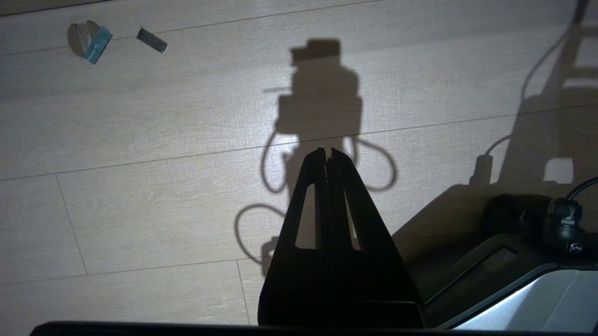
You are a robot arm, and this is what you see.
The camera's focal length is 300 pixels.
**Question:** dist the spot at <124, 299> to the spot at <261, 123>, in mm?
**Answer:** Roughly 439 mm.

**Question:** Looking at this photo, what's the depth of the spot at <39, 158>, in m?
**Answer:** Close to 0.530 m.

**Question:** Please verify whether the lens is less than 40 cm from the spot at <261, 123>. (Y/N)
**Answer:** N

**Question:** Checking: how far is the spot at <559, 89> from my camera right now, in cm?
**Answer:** Estimated at 48.7 cm.

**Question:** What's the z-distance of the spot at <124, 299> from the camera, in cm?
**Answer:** That's 59.1 cm.

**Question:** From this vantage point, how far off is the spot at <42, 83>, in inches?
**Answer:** Somewhere near 19.7 in.

